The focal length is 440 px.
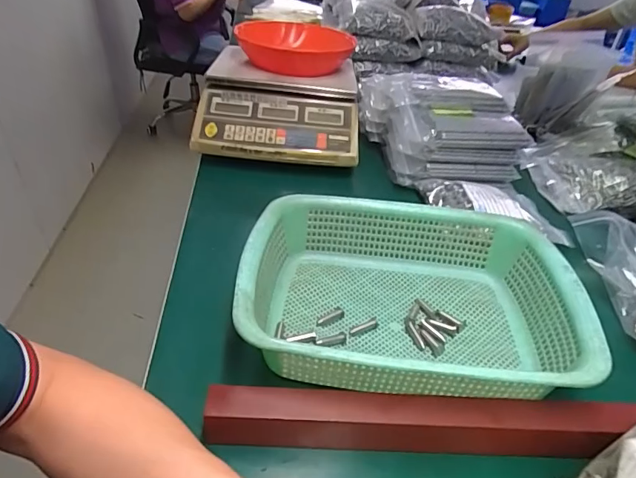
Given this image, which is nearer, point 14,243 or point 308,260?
point 308,260

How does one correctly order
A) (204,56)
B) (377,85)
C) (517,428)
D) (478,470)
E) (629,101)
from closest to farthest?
1. (517,428)
2. (478,470)
3. (377,85)
4. (629,101)
5. (204,56)

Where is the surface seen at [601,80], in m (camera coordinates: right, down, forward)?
(0.547, -0.305, 0.846)

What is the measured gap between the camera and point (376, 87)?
73.8 cm

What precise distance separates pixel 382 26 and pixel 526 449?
84.4 cm

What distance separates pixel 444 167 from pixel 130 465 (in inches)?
21.96

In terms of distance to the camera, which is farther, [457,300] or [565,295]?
[457,300]

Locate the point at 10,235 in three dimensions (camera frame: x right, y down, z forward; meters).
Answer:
(-0.978, -0.011, 1.393)

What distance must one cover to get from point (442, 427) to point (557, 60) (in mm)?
817

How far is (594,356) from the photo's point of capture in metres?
0.33

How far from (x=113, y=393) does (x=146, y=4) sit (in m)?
1.87

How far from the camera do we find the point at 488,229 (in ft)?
1.57

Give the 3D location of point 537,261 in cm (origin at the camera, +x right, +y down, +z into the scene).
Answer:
(22.2, 2.3, 44.2)

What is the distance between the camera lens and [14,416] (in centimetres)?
27.7

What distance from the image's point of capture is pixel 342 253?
1.673 ft

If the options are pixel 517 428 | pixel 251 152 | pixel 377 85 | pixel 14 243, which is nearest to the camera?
pixel 517 428

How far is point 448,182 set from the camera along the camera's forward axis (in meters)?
0.65

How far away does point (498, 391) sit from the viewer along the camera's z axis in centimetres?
34.4

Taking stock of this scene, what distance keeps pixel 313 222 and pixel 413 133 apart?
0.25 m

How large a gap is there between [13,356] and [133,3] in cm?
189.1

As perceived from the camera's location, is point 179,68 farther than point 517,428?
Yes

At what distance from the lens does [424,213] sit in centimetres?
48.1

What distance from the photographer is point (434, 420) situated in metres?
0.32
